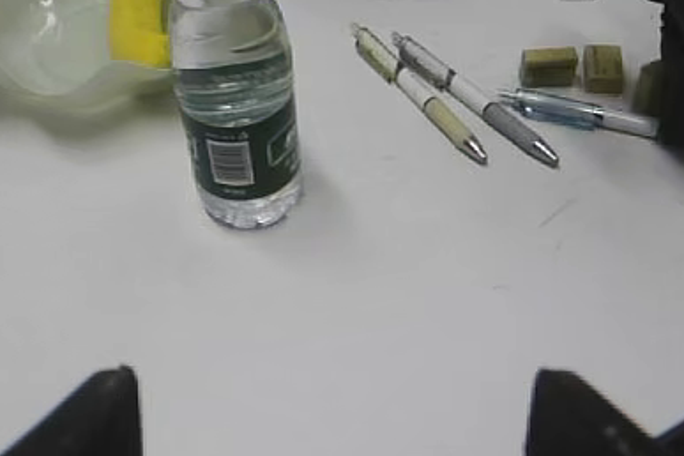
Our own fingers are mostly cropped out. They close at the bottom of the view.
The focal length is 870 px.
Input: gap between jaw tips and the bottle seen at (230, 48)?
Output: About 289 millimetres
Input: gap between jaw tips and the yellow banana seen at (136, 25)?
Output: About 450 millimetres
